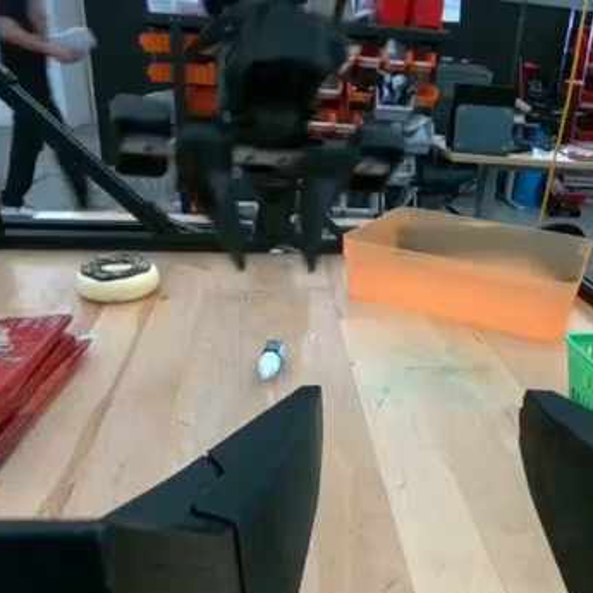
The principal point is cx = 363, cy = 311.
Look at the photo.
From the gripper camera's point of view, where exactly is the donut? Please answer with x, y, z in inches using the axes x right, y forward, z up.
[-10.4, 23.1, 1.4]
